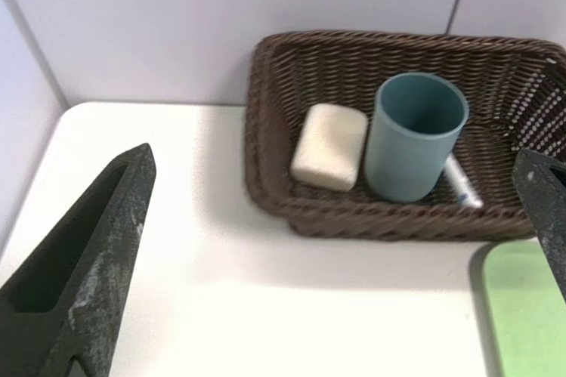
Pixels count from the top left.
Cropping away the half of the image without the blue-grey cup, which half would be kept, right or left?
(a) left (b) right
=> (b) right
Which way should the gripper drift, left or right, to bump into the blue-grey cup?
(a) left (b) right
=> (b) right
